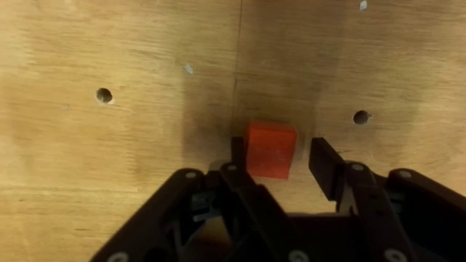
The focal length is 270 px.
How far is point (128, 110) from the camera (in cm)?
16.7
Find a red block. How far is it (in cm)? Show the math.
Pixel: (271, 137)
Edge pixels: (247, 146), (293, 153)
Size in the image = sqrt((293 - 247)^2 + (153 - 146)^2) = 47 px
True size: about 2.6 cm
Depth = focal length * true size / size in the image = 270 * 2.6 / 47 = 14.9 cm
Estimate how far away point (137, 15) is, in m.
0.15
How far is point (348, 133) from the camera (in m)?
0.17
